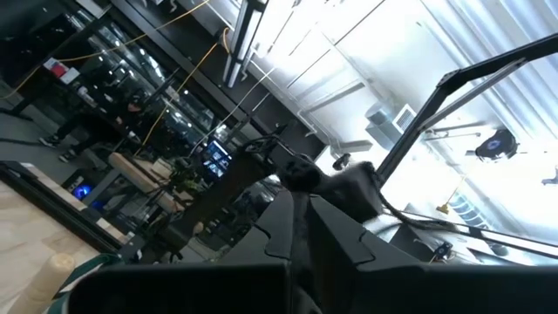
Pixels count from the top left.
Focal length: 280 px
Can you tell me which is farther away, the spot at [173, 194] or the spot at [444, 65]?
spot at [444, 65]
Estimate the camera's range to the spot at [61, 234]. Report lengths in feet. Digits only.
2.0
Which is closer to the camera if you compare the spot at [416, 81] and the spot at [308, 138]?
spot at [416, 81]
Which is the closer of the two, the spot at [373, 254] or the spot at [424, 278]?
spot at [424, 278]
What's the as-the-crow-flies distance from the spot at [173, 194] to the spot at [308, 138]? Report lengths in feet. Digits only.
10.6
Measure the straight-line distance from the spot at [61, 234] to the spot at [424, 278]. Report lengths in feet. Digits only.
2.5
